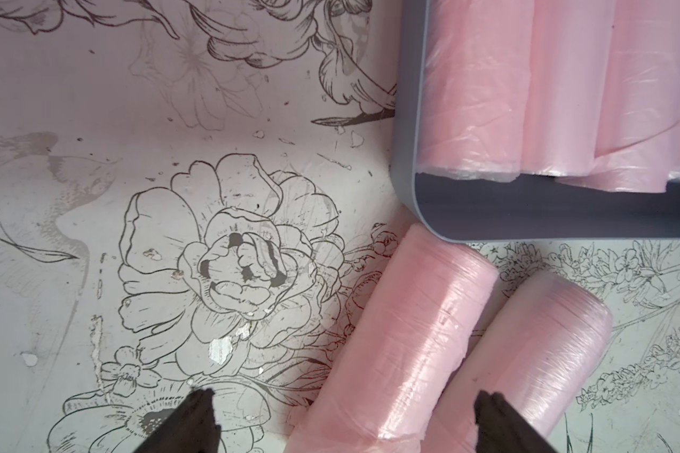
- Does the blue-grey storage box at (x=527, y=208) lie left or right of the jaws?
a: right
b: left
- a
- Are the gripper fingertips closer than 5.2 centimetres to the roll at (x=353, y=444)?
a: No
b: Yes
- a
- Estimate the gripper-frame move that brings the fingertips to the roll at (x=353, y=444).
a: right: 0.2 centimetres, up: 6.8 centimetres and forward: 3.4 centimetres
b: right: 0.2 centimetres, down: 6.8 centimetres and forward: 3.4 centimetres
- b
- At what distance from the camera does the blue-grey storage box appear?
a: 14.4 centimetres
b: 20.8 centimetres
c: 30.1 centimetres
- b
